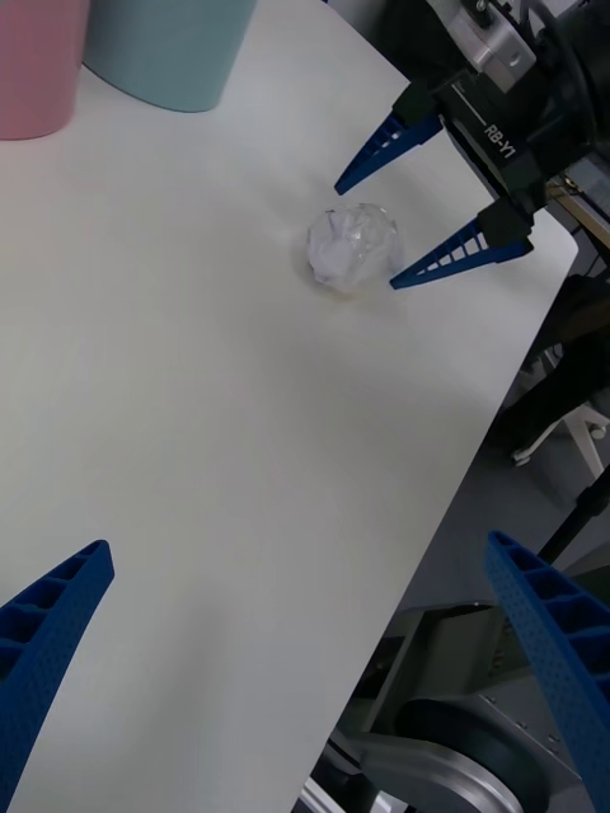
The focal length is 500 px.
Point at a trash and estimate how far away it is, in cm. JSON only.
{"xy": [348, 244], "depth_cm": 37.8}
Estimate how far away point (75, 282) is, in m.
0.289
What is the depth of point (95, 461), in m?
0.244
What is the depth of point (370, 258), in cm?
38.9
